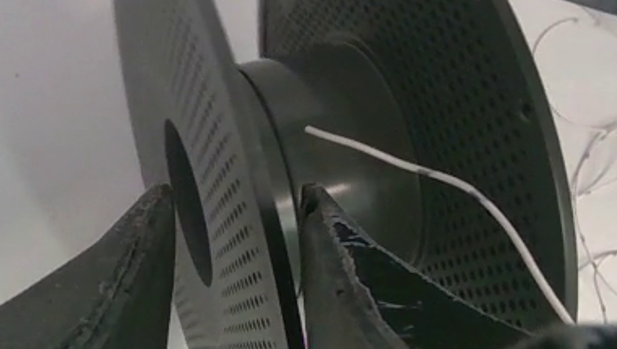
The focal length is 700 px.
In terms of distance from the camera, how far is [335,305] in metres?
0.093

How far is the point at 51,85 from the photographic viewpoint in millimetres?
323

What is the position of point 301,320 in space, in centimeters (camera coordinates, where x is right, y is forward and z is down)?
(-0.2, 13.0, 2.6)

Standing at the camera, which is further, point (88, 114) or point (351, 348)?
point (88, 114)

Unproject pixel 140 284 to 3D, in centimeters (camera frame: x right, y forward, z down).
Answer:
(-2.3, 9.5, 1.5)

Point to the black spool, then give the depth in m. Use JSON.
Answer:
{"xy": [341, 103], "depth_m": 0.192}

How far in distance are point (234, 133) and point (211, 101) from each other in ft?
0.041

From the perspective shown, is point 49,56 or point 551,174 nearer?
point 551,174

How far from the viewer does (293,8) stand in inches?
9.07

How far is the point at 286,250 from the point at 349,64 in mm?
82

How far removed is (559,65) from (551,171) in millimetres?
265

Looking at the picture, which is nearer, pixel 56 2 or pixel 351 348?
pixel 351 348

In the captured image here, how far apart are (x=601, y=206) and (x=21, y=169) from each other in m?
0.293

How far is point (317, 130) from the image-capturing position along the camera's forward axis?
186 millimetres

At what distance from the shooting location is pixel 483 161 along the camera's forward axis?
17.5 centimetres

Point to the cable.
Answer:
[432,174]

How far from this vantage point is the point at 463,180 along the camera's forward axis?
182 millimetres

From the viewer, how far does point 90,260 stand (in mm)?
101

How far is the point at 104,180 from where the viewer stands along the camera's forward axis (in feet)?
1.041
